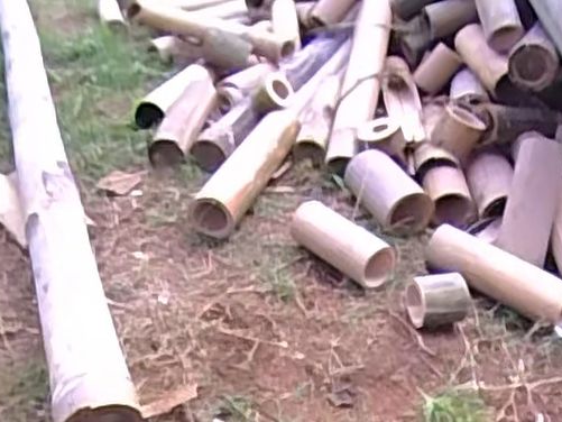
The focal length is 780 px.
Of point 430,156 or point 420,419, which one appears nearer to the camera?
point 420,419

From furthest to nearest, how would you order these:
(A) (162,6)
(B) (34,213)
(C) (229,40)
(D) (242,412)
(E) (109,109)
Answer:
(A) (162,6), (C) (229,40), (E) (109,109), (B) (34,213), (D) (242,412)

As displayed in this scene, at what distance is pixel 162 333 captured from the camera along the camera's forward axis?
905 mm

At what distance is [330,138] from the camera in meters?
1.260

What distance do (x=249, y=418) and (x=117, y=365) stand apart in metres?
0.182

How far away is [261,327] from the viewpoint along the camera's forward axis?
2.983ft

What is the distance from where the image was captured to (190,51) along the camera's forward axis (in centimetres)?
166.1

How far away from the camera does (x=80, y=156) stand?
125.9 centimetres

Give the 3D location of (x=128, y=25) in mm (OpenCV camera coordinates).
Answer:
(-367, -447, 1899)

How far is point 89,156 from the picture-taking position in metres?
1.264

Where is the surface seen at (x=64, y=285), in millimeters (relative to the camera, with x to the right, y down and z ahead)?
(-217, 75, 795)

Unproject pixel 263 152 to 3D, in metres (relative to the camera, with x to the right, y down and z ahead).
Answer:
(-0.028, -0.092, 1.221)

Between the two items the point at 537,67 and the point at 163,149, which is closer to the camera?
the point at 537,67

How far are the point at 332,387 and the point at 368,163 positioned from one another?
1.349 feet

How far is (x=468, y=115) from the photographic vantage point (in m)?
1.218

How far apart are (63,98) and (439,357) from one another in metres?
0.927

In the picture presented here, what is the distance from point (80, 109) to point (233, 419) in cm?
80.0

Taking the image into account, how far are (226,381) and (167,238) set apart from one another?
0.288 meters

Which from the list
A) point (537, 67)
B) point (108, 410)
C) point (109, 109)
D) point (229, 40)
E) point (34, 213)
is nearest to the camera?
point (108, 410)

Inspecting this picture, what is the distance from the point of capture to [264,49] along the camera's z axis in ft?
5.170

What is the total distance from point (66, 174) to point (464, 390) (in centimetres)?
58.4

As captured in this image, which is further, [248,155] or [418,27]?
[418,27]

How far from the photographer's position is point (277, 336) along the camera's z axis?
90.6 centimetres
